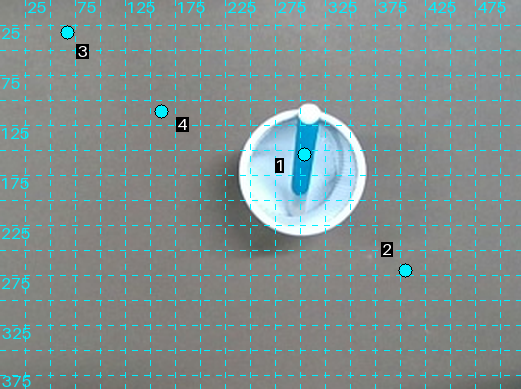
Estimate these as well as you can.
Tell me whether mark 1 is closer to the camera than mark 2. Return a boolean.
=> true
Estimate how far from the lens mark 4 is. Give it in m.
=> about 0.555 m
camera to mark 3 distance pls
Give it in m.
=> about 0.547 m
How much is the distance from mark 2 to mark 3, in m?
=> about 0.358 m
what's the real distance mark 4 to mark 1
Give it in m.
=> about 0.142 m
